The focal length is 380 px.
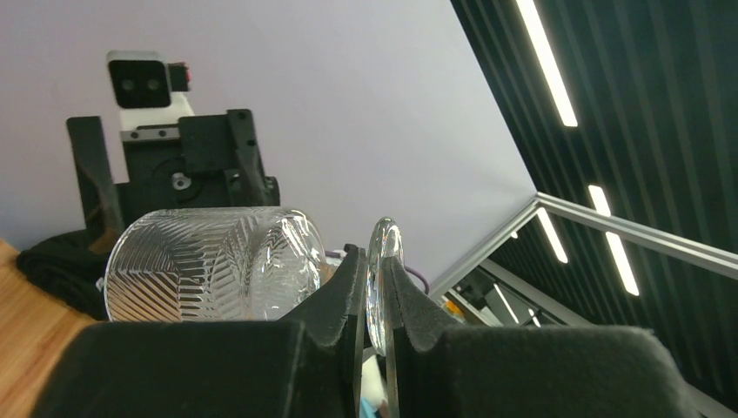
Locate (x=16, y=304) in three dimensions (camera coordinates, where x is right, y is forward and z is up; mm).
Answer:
(-517, 534, -131)

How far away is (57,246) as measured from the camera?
24.25 inches

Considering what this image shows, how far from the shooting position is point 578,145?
8.020 feet

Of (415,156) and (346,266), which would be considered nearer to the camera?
(346,266)

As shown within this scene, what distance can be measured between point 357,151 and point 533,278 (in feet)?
14.514

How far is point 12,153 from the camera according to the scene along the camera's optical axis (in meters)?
0.625

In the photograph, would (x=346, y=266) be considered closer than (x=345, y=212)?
Yes

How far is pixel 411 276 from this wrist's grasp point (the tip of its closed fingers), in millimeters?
837

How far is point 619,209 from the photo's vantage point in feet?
8.106

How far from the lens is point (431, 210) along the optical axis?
93.5 cm

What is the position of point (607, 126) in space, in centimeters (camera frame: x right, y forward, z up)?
(134.0, 214.9, 49.7)

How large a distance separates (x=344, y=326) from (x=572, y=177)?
117.69 inches

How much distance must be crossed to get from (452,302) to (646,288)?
7.748 feet

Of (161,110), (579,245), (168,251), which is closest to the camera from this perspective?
(168,251)

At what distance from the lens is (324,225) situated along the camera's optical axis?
854 mm

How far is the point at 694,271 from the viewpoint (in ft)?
7.943

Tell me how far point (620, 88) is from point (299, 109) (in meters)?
1.907

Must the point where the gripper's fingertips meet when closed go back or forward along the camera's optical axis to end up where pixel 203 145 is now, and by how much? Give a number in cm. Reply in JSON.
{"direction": "forward", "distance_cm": 17.3}

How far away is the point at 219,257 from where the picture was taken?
0.477 feet

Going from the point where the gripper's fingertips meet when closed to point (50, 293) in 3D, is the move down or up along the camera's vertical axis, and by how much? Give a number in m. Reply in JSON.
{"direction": "down", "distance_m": 0.112}

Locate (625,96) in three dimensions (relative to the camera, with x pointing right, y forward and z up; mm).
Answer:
(1305, 1943, 610)

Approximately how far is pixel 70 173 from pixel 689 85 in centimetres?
223.9

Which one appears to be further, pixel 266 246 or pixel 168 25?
pixel 168 25

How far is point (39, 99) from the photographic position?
0.619 m

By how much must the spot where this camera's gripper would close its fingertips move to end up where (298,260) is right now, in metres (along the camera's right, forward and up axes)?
(-0.032, 0.009, -0.002)

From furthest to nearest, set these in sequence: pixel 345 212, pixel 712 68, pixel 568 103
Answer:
pixel 568 103 > pixel 712 68 > pixel 345 212

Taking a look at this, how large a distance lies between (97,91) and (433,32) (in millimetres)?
654
